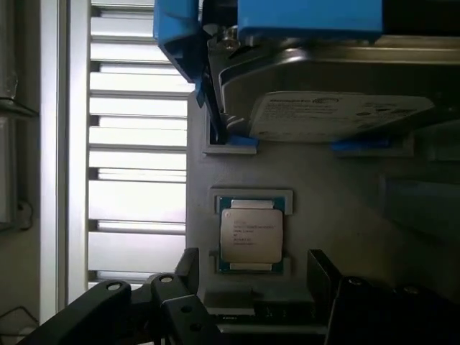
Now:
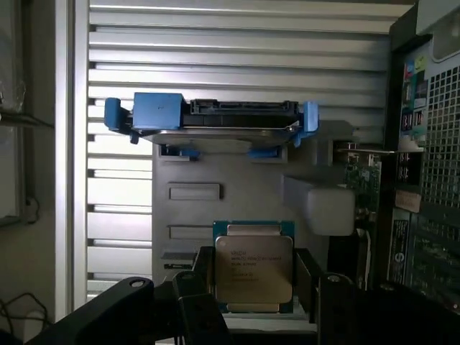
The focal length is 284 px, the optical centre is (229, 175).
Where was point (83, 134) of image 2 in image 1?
[83, 117]
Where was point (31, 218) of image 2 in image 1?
[24, 224]
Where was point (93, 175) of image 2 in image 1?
[96, 177]
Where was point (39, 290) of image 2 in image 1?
[32, 304]
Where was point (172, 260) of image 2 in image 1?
[220, 308]
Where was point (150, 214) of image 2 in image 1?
[182, 234]
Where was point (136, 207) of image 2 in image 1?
[158, 224]
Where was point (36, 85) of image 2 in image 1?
[30, 77]
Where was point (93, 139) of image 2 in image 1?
[96, 123]
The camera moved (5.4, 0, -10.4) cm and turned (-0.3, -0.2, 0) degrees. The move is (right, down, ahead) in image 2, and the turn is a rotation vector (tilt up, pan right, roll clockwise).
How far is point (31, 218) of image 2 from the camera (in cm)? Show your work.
Match in image 1: (24, 224)
Lens distortion: small
Without the rotation = (24, 224) rotated by (0.3, 0.2, 0) degrees = (26, 222)
Parallax in x = 26 - 31 = -5 px, too small to triangulate
Depth ≈ 112.2 cm
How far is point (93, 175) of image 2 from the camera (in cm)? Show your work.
Match in image 1: (96, 177)
Lens distortion: small
Without the rotation = (96, 177) rotated by (0.3, 0.2, 0) degrees = (97, 176)
Parallax in x = 97 - 93 = 4 px, too small to triangulate
Depth ≈ 32.1 cm
